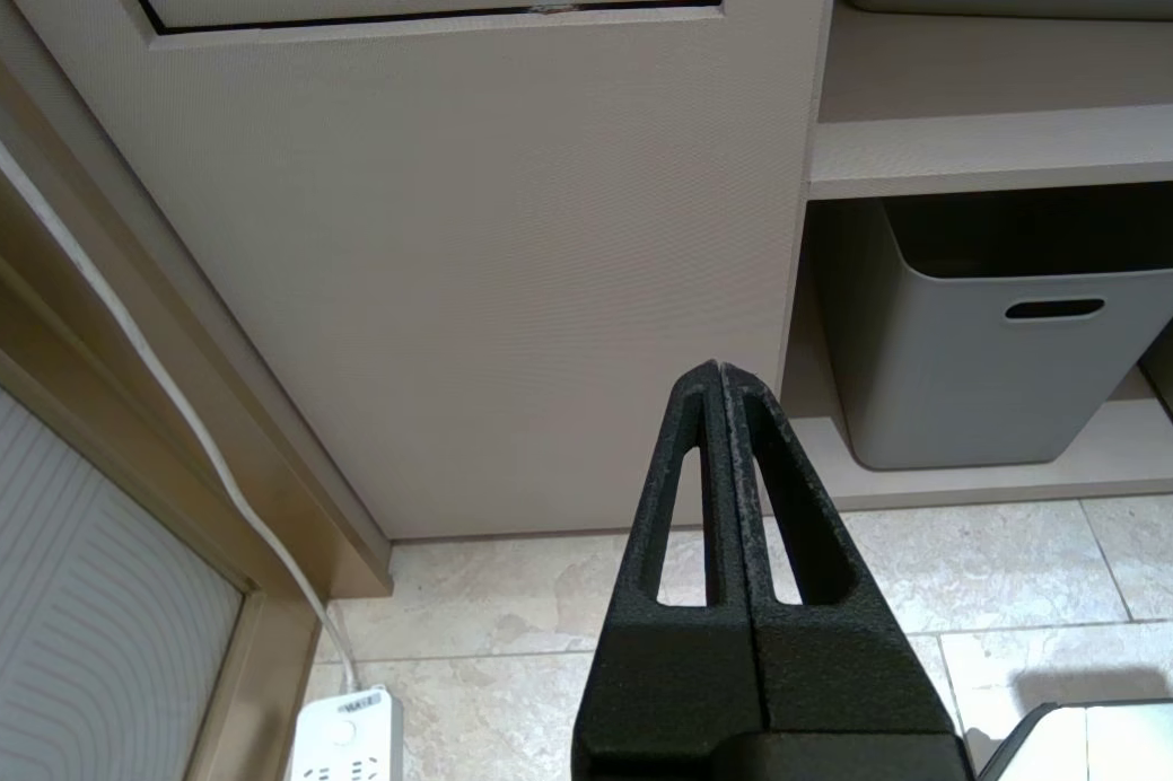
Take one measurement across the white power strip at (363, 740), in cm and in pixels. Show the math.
True size ≈ 9.8 cm
Edge pixels: (295, 740), (402, 740)
Size in pixels = 402 - 295 = 107 px
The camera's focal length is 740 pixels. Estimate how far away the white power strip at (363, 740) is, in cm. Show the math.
Depth = focal length · true size / size in pixels = 740 · 9.8 / 107 = 67.8 cm
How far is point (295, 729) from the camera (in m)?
0.714
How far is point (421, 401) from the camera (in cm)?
62.2
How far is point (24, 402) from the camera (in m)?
0.453
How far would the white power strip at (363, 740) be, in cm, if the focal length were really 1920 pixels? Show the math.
Depth = focal length · true size / size in pixels = 1920 · 9.8 / 107 = 175.9 cm
